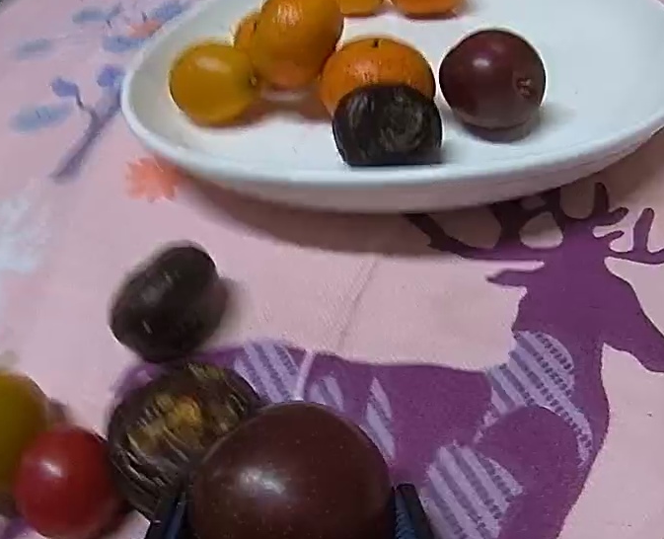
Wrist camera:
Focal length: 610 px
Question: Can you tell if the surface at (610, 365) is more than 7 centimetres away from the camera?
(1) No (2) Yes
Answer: 2

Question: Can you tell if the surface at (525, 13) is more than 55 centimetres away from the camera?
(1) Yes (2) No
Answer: 2

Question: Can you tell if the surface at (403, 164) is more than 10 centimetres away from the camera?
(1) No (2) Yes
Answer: 2

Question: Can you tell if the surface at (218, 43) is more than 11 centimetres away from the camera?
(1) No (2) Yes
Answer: 2

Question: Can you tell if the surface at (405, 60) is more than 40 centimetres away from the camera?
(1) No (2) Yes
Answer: 1

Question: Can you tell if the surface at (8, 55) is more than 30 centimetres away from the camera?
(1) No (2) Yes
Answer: 2

